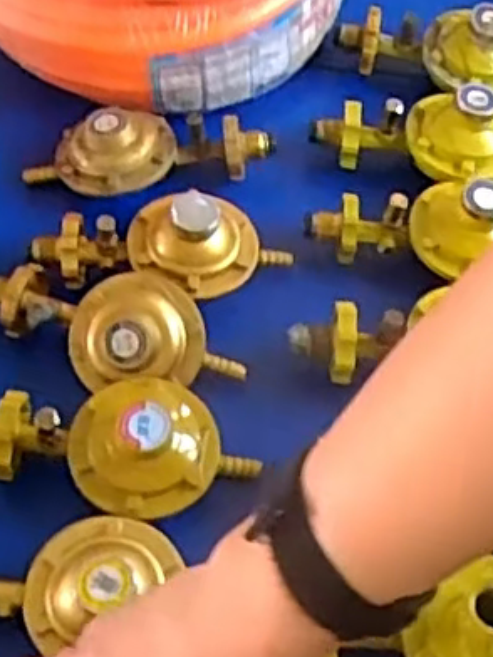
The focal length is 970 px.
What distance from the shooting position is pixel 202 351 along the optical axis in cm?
59.4

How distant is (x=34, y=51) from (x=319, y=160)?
0.212m

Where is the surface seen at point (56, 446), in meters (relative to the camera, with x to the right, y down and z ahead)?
(-0.109, 0.069, 0.567)

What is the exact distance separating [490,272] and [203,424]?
30.6 centimetres

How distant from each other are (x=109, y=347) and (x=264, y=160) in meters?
0.197

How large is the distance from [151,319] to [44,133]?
30.6 centimetres

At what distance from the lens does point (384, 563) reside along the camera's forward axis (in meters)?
0.326

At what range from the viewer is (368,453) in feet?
1.040

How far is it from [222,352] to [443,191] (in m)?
0.189

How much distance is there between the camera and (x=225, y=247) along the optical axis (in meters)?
0.629

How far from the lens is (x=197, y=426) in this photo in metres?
0.569

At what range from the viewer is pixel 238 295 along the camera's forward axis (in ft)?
2.035

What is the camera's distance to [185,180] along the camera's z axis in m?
0.680

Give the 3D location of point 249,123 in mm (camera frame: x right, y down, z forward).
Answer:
(3, -150, 710)

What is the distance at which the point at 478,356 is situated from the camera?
0.287 meters

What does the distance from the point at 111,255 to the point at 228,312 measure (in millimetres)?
88

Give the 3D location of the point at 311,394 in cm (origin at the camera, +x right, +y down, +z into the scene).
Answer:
(4.2, 4.2, 61.1)

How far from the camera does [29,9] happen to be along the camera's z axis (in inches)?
26.24
